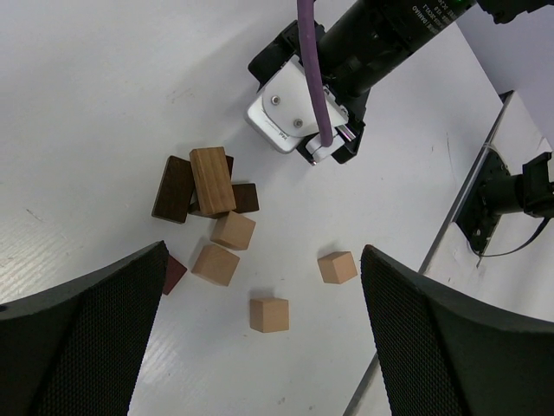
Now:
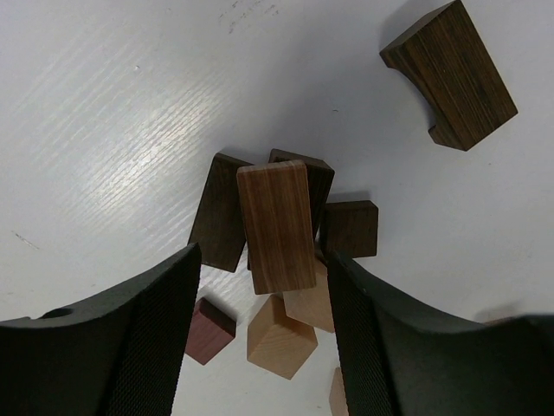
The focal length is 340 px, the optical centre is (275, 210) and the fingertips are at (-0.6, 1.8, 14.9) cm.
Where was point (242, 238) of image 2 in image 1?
[188, 198]
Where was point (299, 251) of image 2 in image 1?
[225, 188]
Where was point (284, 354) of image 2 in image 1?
[222, 266]
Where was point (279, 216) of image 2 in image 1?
[214, 169]
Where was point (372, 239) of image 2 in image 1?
[255, 200]
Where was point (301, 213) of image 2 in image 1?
[224, 168]
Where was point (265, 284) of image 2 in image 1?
[210, 206]
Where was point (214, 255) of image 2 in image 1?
[173, 210]
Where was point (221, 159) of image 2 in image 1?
[174, 156]
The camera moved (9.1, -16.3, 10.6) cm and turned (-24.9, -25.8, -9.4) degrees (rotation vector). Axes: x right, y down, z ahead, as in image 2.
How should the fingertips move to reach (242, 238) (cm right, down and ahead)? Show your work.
Match in image 1: (188, 198)
Lens distortion: small
Without the rotation = (188, 198) rotated by (24.9, 25.8, 9.4) degrees = (362, 33)
Parallax in y = 33 - 238 = -205 px
Pixels from centre = 33 - 210 = -177 px
Depth = (focal length × move down - pixels from centre × move ahead) / parallax = (340 × (-16.3) - (-177) × 10.6) / (-205) = (-5542 - (-1876.2)) / (-205) = -3665.8 / (-205) = 17.9 cm
Right of the camera = (x - centre x) × depth / focal length = (242 - 275) × 17.9 / 340 = -1.7 cm
Down from the camera = (y - centre y) × depth / focal length = (238 - 210) × 17.9 / 340 = 1.5 cm
Offset = (right, down, depth) - fingertips = (-1.7, 1.5, 17.9) - (-0.6, 1.8, 14.9) = (-1.1, -0.3, 3.0) cm
If I closed now, would that point be between the fingertips? no
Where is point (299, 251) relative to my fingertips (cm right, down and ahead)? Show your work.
Match in image 1: (225, 188)
Lens distortion: small
Without the rotation = (225, 188) rotated by (24.9, 25.8, 9.4) degrees = (408, 22)
Parallax in y = 22 - 251 = -229 px
Pixels from centre = 22 - 210 = -188 px
Depth = (focal length × move down - pixels from centre × move ahead) / parallax = (340 × (-16.3) - (-188) × 10.6) / (-229) = (-5542 - (-1992.8)) / (-229) = -3549.2 / (-229) = 15.5 cm
Right of the camera = (x - centre x) × depth / focal length = (299 - 275) × 15.5 / 340 = 1.1 cm
Down from the camera = (y - centre y) × depth / focal length = (251 - 210) × 15.5 / 340 = 1.9 cm
Offset = (right, down, depth) - fingertips = (1.1, 1.9, 15.5) - (-0.6, 1.8, 14.9) = (1.7, 0.1, 0.6) cm
If I closed now, would that point be between the fingertips? yes
